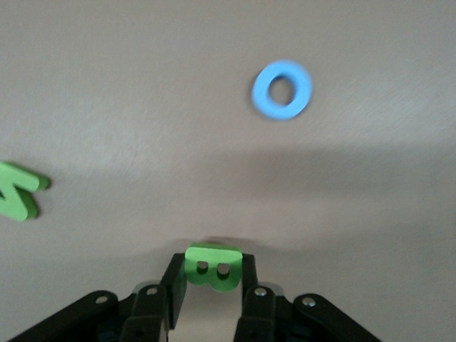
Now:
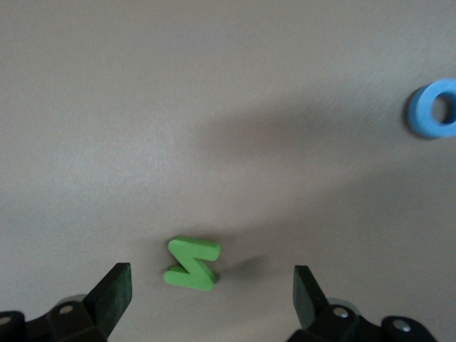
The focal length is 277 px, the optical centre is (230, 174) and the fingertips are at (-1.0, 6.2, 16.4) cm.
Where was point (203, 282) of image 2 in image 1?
[19, 211]
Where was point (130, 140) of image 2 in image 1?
out of view
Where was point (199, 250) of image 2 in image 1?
[21, 178]
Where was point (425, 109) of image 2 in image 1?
[263, 91]
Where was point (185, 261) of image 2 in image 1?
[4, 185]
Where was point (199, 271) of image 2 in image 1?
[17, 199]
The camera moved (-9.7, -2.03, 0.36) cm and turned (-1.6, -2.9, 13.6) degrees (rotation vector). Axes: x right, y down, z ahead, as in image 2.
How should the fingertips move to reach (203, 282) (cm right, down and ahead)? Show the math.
Match in image 1: (19, 211)
Lens distortion: small
Corrected for the turn = (19, 211) rotated by (1.6, 2.9, -13.6) degrees = (54, 247)
Parallax in x = 54 − 203 = -149 px
Pixels from centre = 54 − 230 = -176 px
Depth = (focal length × move right − pixels from centre × move ahead) / parallax = (277 × (-9.7) − (-176) × 0.36) / (-149) = (-2686.9 − (-63.36)) / (-149) = -2623.54 / (-149) = 17.6 cm
Right of the camera = (x − centre x) × depth / focal length = (203 − 230) × 17.6 / 277 = -1.7 cm
Down from the camera = (y − centre y) × depth / focal length = (282 − 174) × 17.6 / 277 = 6.9 cm
Offset = (right, down, depth) − fingertips = (-1.7, 6.9, 17.6) − (-1.0, 6.2, 16.4) = (-0.7, 0.7, 1.2) cm
Would the fingertips close on that exact spot? maybe
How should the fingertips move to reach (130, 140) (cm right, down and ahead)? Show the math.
Match in image 1: out of view, so can't triangulate
Estimated depth ≈ 17.3 cm
Right of the camera = (x − centre x) × depth / focal length = (130 − 230) × 17.3 / 277 = -6.2 cm
Down from the camera = (y − centre y) × depth / focal length = (140 − 174) × 17.3 / 277 = -2.1 cm
Offset = (right, down, depth) − fingertips = (-6.2, -2.1, 17.3) − (-1.0, 6.2, 16.4) = (-5.2, -8.3, 0.9) cm
Would the fingertips close on that exact spot? no
